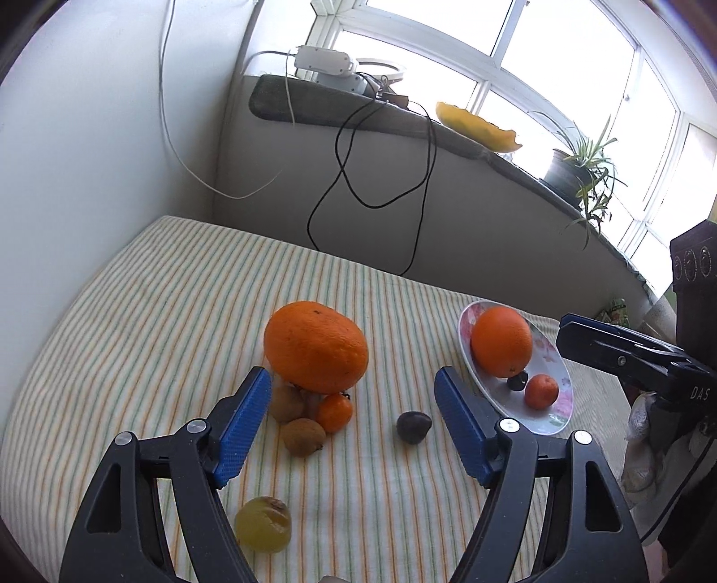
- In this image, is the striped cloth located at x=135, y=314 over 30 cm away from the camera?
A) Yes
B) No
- B)
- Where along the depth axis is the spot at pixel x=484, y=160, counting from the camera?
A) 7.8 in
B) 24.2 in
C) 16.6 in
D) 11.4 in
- C)
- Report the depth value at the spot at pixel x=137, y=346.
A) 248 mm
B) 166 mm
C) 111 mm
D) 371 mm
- B)
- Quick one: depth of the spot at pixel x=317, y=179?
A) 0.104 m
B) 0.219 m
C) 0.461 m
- C)
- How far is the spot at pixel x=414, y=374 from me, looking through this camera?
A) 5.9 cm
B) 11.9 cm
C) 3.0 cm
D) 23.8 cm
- D)
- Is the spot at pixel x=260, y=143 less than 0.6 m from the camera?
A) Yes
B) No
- A)
